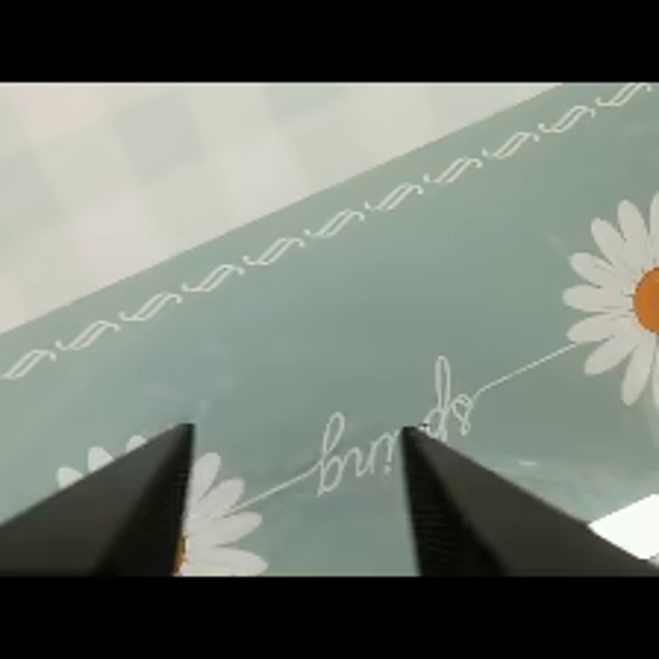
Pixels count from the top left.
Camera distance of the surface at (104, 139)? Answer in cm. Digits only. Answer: 35.3
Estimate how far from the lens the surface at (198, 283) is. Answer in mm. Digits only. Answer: 364
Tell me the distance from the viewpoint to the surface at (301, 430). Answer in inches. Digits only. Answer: 14.8
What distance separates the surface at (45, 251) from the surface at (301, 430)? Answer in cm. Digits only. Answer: 16.0
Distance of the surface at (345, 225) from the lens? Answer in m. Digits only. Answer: 0.372
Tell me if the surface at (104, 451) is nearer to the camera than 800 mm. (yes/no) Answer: Yes
